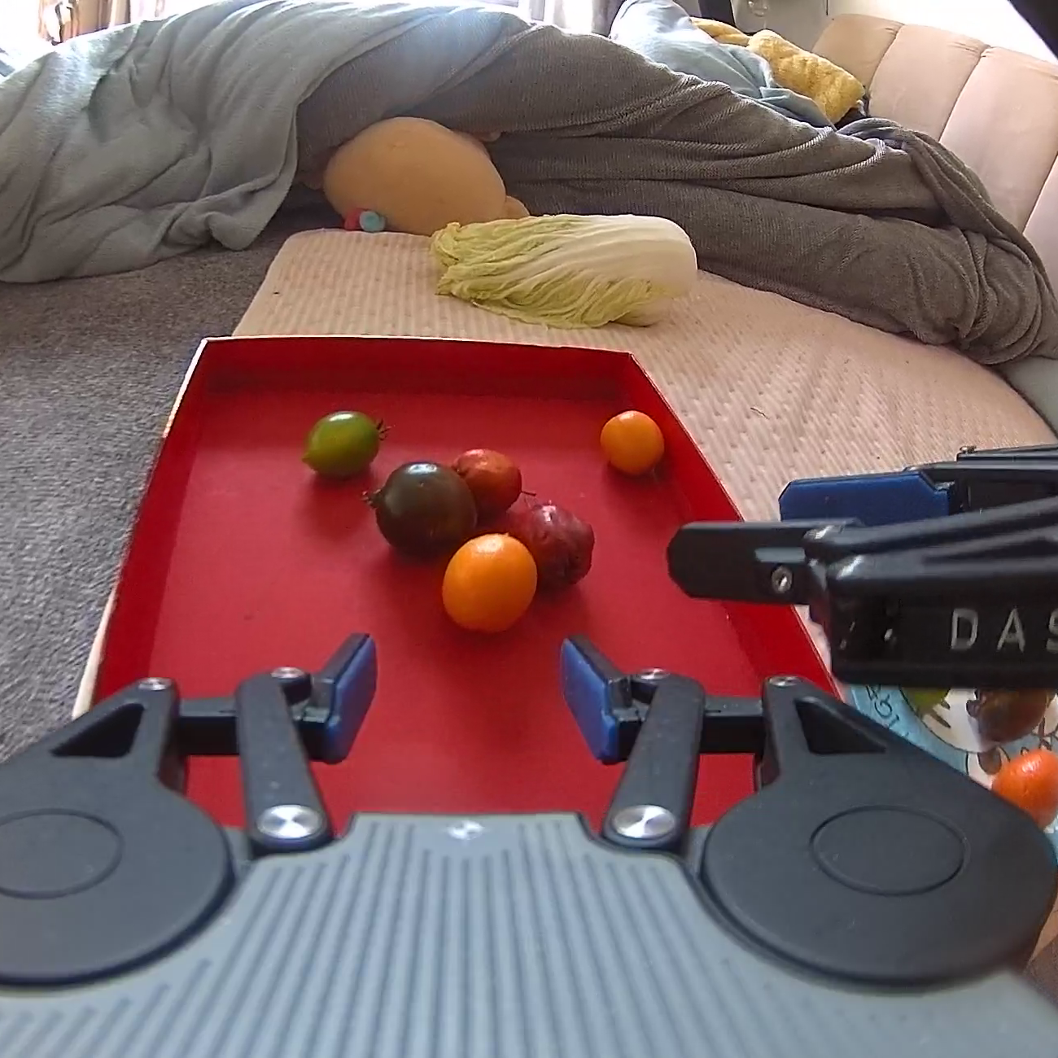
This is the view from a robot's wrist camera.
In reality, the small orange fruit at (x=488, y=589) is 33 mm wide.
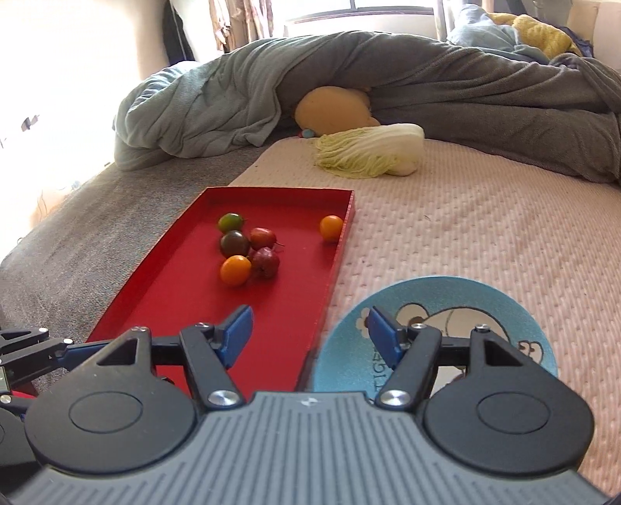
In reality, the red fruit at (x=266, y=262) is 31 mm wide.
